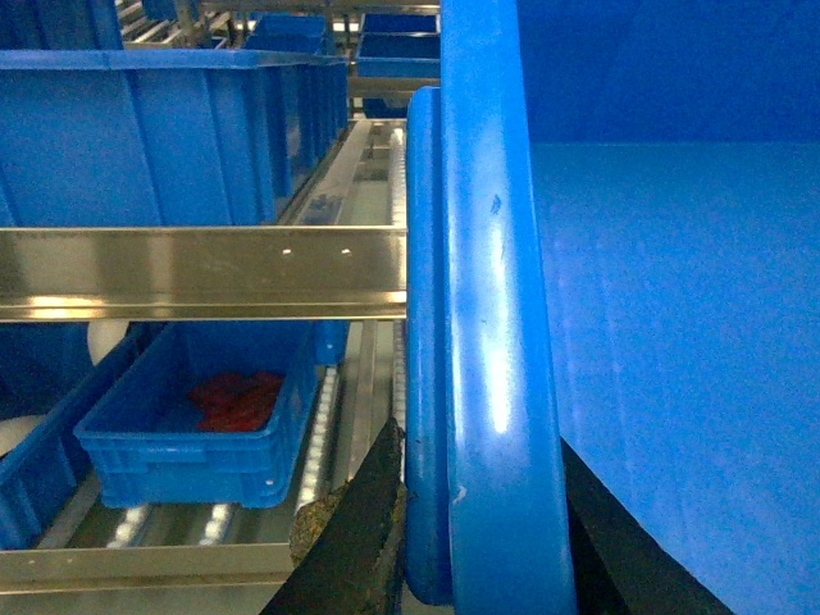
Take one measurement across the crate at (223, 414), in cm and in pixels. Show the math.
True size ≈ 40.4 cm
Edge pixels: (89, 414), (309, 414)
Apparent size = 309 - 89 = 220 px
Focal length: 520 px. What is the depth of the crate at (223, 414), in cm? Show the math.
Distance = focal length · true size / apparent size = 520 · 40.4 / 220 = 95.5 cm
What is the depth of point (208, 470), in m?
0.894
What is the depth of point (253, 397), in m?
1.179
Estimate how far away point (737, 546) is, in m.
0.210
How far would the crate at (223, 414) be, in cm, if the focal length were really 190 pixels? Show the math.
Distance = focal length · true size / apparent size = 190 · 40.4 / 220 = 34.9 cm
